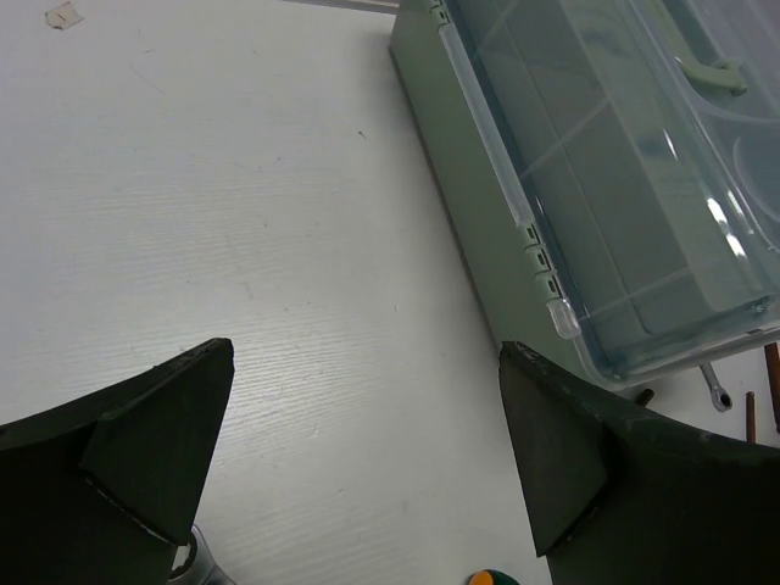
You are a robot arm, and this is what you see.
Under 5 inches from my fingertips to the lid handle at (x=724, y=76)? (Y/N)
N
